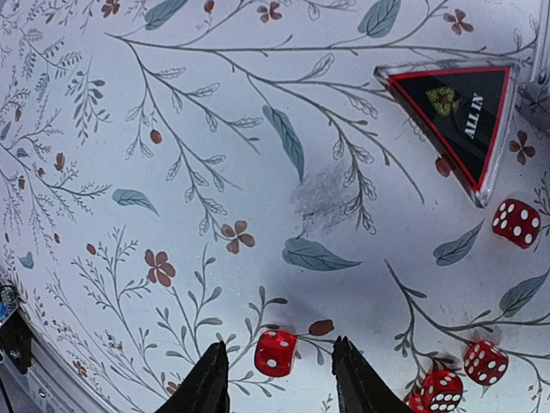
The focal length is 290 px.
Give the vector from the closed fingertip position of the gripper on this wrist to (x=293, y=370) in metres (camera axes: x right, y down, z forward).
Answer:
(0.007, 0.026, 0.030)

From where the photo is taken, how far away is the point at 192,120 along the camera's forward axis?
0.126 m

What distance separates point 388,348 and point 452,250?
0.168 ft

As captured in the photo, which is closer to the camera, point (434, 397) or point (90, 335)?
point (434, 397)

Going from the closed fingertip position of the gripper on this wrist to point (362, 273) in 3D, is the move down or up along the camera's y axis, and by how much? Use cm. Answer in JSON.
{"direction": "up", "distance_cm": 2.5}

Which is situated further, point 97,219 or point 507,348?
point 97,219

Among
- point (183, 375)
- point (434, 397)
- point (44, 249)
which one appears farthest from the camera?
point (44, 249)

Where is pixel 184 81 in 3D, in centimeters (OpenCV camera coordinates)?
(-4.4, -5.8, 12.6)

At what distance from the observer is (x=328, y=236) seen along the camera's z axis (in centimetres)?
11.6

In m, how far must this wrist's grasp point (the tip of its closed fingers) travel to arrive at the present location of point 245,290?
0.039

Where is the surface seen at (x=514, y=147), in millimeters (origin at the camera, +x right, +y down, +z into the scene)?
(102, -25, 95)

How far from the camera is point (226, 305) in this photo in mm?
128

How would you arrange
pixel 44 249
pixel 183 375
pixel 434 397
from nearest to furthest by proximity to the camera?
pixel 434 397 < pixel 183 375 < pixel 44 249

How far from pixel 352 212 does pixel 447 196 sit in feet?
0.132

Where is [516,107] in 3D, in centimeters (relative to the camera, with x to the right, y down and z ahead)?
(10.4, -4.2, 9.2)

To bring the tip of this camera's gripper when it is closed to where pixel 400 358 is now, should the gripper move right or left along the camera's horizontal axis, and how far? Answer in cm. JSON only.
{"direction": "right", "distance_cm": 5.4}

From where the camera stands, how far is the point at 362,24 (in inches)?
4.19

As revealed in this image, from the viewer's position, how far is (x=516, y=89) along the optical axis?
0.299 feet

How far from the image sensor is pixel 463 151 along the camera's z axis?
9.8 centimetres

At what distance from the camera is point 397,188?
10.9cm

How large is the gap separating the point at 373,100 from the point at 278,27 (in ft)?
0.175

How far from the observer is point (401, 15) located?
4.02 inches

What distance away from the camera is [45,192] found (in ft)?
0.505

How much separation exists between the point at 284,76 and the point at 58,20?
0.625ft

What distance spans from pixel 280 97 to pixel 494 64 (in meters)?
0.097

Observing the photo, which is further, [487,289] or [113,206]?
[113,206]

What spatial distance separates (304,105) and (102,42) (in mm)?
132
